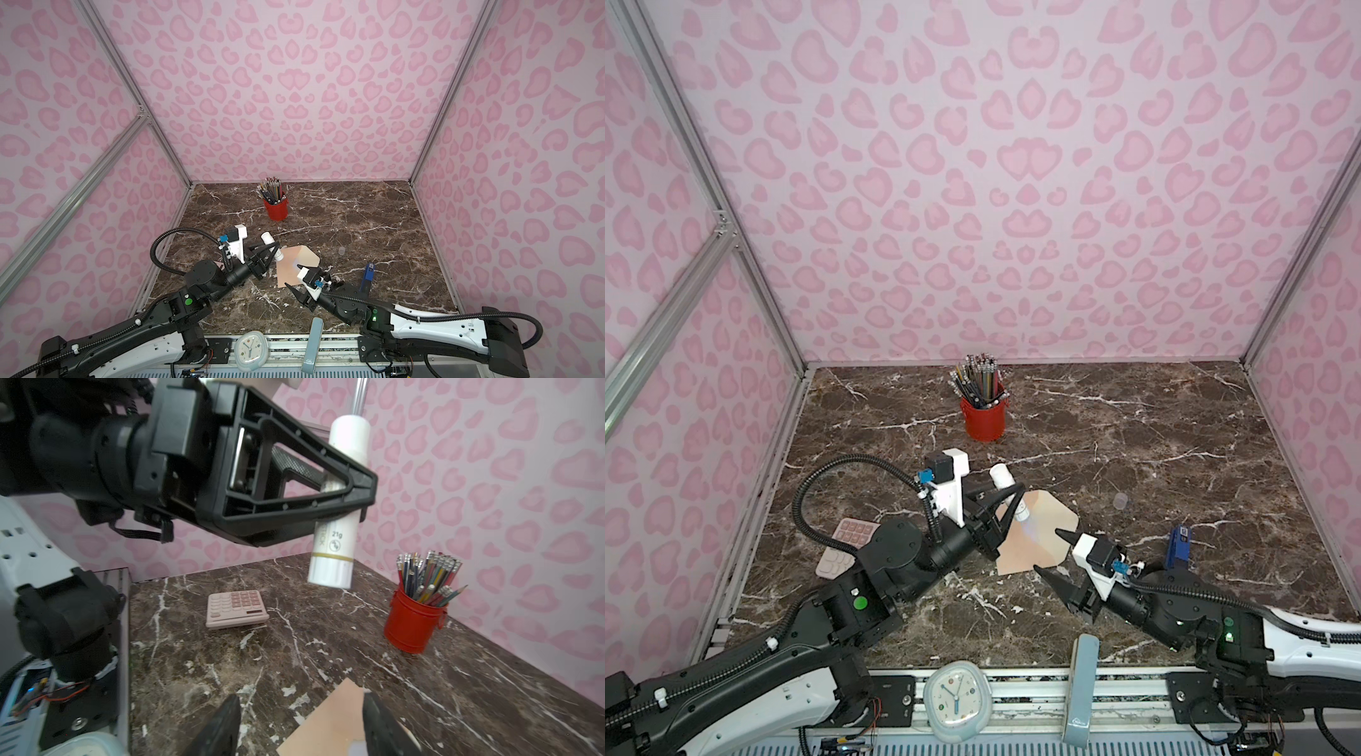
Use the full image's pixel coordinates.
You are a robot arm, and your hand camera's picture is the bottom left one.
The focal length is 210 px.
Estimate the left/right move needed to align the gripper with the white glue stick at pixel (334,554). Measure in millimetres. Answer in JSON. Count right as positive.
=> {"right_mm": 20}
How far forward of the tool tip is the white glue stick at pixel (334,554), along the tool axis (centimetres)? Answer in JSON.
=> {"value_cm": 4.3}
